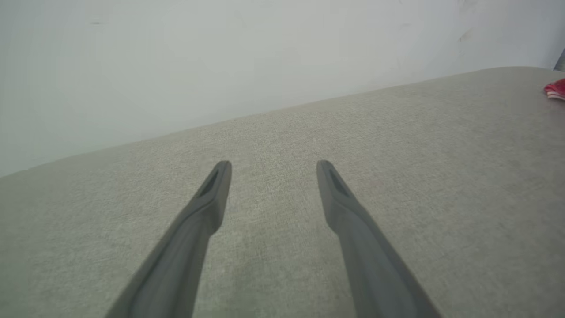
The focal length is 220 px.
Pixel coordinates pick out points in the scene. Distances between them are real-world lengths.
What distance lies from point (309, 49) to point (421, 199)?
1.416 ft

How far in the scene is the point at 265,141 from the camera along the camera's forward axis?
0.833 feet

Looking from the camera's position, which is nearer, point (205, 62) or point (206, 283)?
point (206, 283)

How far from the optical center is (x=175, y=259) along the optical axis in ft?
0.206

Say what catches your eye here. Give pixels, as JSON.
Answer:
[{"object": "garment", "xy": [557, 89]}]

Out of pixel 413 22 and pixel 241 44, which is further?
pixel 413 22

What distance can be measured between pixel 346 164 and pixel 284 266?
108 mm

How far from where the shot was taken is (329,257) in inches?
5.22

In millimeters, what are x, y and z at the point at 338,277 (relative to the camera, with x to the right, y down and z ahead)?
(33, 73, 123)

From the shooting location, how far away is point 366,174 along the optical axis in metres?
0.187

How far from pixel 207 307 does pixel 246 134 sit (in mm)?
196

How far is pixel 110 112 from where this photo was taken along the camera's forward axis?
1.506 feet

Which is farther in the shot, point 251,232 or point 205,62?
point 205,62

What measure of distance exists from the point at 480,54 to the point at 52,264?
97.0 cm

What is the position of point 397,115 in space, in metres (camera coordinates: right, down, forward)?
(0.144, -0.045, 0.266)

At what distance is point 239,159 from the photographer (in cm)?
22.9

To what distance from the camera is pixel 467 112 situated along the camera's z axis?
0.833 feet

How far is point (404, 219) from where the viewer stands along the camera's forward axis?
0.482 feet
